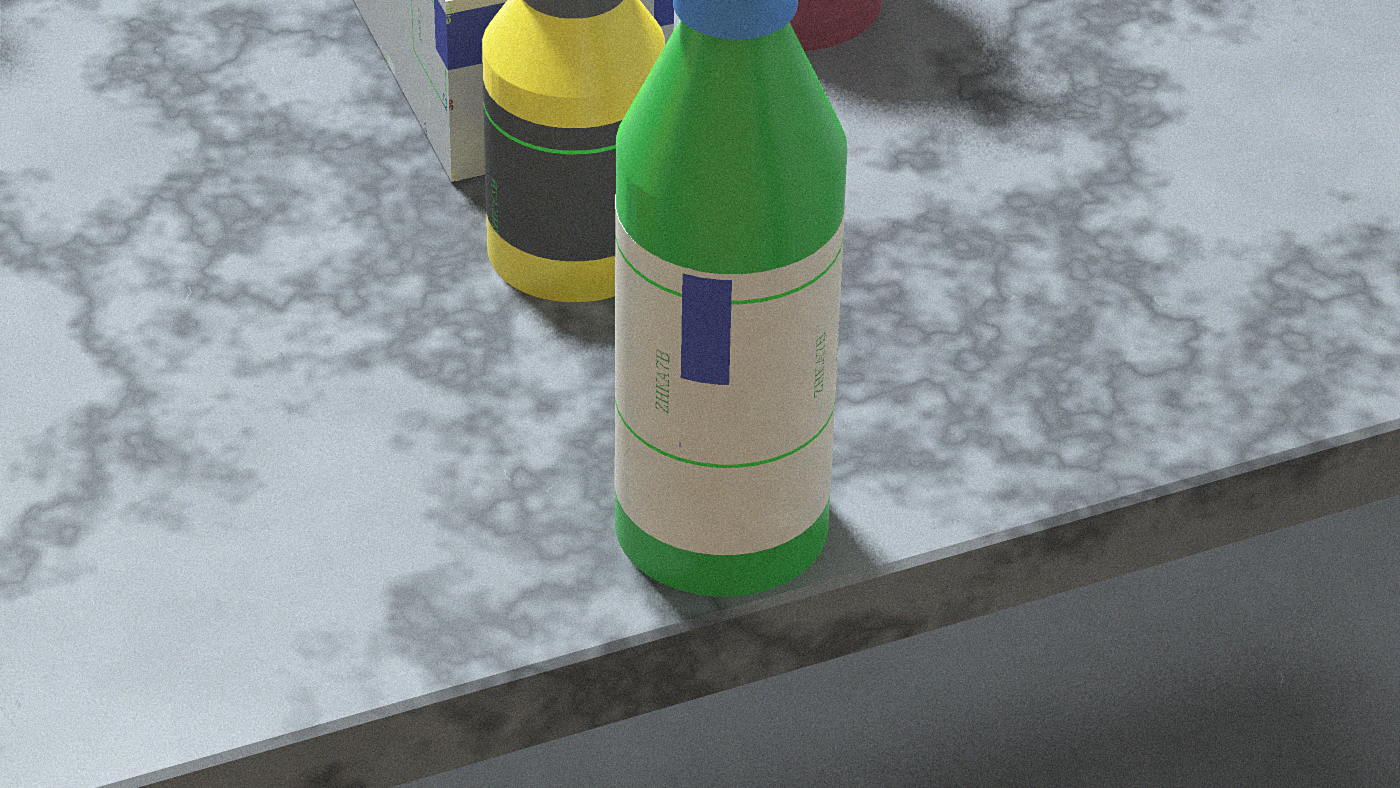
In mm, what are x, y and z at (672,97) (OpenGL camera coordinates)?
(-7, 71, -955)

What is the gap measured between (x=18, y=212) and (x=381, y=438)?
149 mm

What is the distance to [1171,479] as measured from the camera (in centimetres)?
107.8

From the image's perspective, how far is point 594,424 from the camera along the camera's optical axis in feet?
3.581

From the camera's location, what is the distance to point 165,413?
1.092 m

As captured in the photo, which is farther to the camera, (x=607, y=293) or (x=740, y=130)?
(x=607, y=293)

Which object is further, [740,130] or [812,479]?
[812,479]

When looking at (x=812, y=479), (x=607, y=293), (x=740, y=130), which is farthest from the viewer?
(x=607, y=293)

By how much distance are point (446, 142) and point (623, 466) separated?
172 mm

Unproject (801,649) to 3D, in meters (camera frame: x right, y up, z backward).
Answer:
(0.027, -0.068, -1.056)

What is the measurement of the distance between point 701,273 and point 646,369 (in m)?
0.041

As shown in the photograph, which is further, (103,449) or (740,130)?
(103,449)

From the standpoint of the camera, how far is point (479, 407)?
1.096 meters

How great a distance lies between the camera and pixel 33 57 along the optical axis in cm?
121.7

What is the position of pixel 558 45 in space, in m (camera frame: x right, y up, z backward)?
(-0.039, 0.095, -1.082)

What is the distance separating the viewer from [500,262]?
1136 millimetres

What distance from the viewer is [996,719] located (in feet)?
7.227

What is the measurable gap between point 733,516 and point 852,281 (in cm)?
14.0

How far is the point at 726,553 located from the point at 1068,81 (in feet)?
0.834

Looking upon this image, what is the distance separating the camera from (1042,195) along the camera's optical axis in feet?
3.847

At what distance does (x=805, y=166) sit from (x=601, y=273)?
0.575ft

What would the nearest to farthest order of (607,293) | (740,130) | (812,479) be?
1. (740,130)
2. (812,479)
3. (607,293)

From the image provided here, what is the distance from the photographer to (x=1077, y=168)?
3.880 feet
